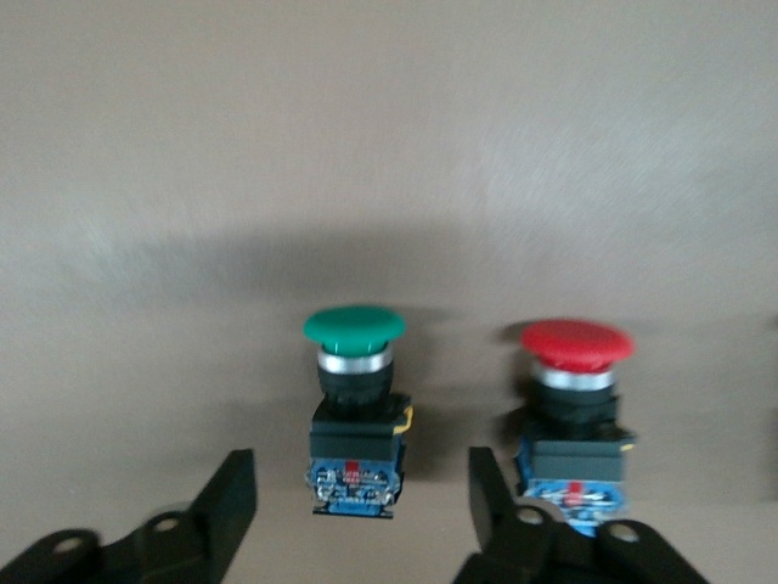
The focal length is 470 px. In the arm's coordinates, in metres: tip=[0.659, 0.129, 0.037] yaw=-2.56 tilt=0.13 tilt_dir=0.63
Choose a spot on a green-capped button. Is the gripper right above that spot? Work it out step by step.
Green-capped button: at (353, 409)
Where the gripper would land: (367, 449)
Error right in the picture ≈ -0.006 m
Error up in the picture ≈ 0.015 m
Picture right, in the arm's axes = (cos(yaw), sin(yaw)) = (cos(-2.56), sin(-2.56)) = (-0.836, -0.549)
Picture up, in the arm's axes = (-sin(yaw), cos(yaw)) = (0.549, -0.836)
Move = error right × picture right + error up × picture up = -0.006 × (-0.836, -0.549) + 0.015 × (0.549, -0.836) = (0.013, -0.009) m
New position = tip + move = (0.659, 0.129) + (0.013, -0.009) = (0.672, 0.120) m
Distance to move = √(0.013² + (-0.009)²) = 0.016 m
Lined up (within 0.02 m)? 0.016 < 0.02, so yes
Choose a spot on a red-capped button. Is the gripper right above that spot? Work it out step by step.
Red-capped button: at (575, 409)
Where the gripper would land: (367, 449)
Error right in the picture ≈ 0.075 m
Error up in the picture ≈ 0.016 m
Picture right, in the arm's axes = (cos(yaw), sin(yaw)) = (cos(-2.56), sin(-2.56)) = (-0.836, -0.549)
Picture up, in the arm's axes = (-sin(yaw), cos(yaw)) = (0.549, -0.836)
Move = error right × picture right + error up × picture up = 0.075 × (-0.836, -0.549) + 0.016 × (0.549, -0.836) = (-0.054, -0.055) m
New position = tip + move = (0.659, 0.129) + (-0.054, -0.055) = (0.605, 0.074) m
Distance to move = √((-0.054)² + (-0.055)²) = 0.077 m
Lined up (within 0.02 m)? 0.077 ≥ 0.02, so no
